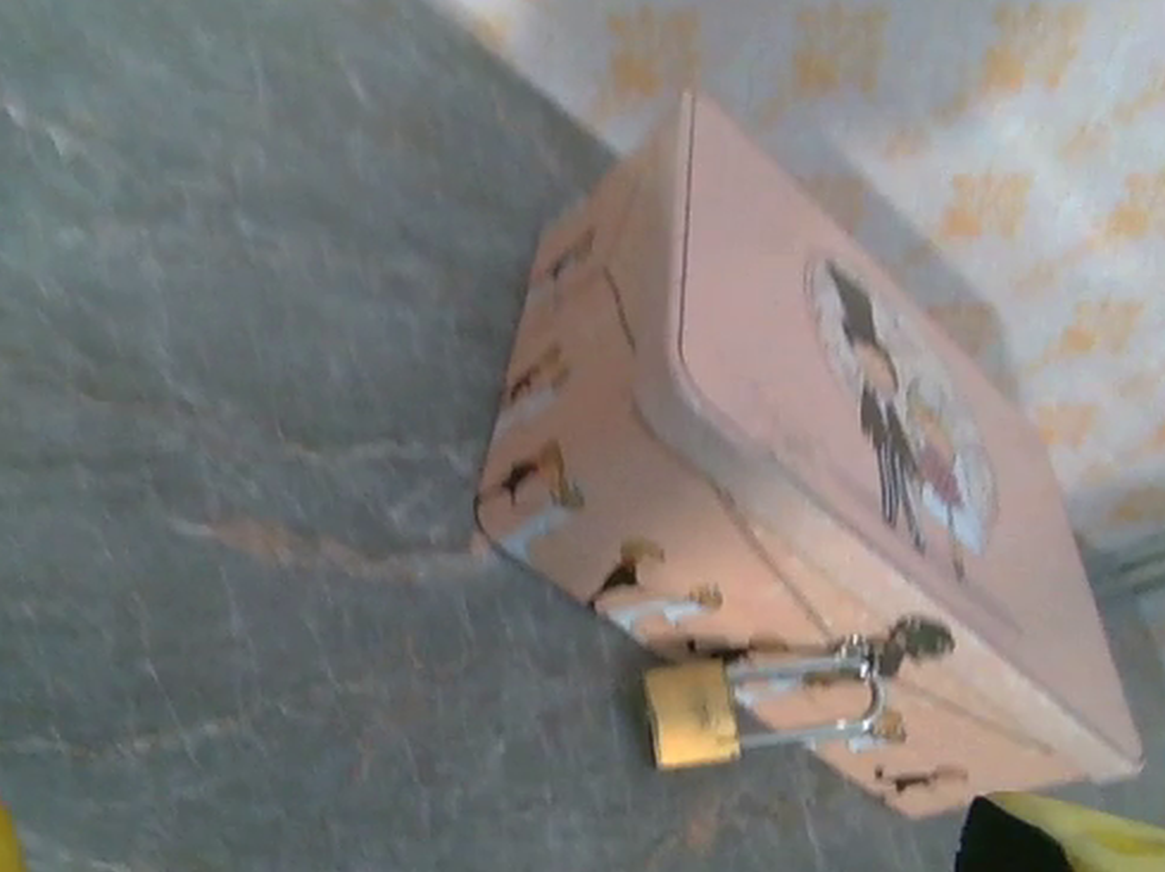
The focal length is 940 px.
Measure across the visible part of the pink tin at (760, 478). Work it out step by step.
True size ≈ 27.2 cm
Edge pixels: (537, 255), (1063, 781)
Size in the image = √((1063 - 537)² + (781 - 255)²) = 744 px
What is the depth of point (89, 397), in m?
0.22
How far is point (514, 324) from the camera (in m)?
0.35
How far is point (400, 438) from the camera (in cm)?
28.6
